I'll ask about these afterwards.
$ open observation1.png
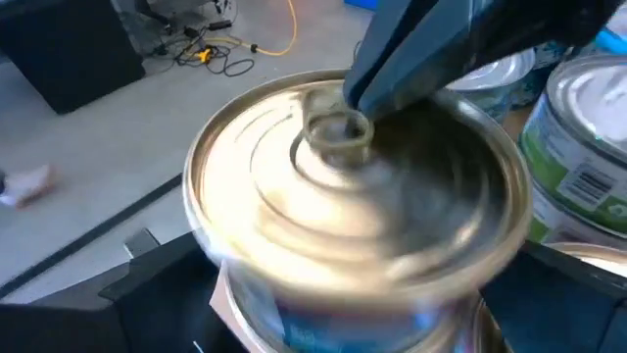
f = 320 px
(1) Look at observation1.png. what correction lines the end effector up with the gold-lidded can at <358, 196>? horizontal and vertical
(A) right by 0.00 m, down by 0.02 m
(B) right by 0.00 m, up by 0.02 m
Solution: (B) right by 0.00 m, up by 0.02 m
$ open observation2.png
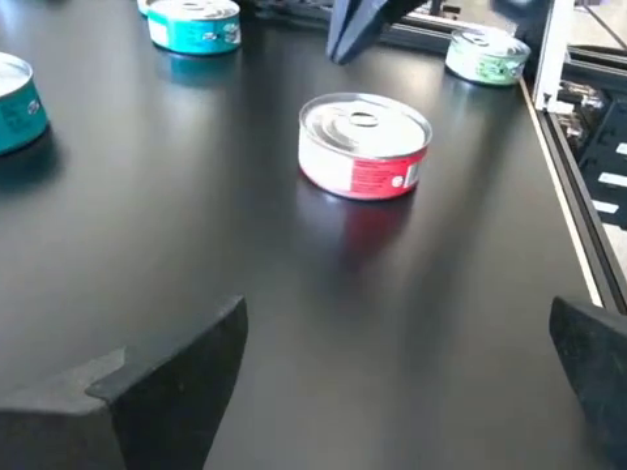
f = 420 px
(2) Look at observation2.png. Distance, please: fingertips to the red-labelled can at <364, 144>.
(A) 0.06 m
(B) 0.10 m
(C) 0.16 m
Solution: (C) 0.16 m
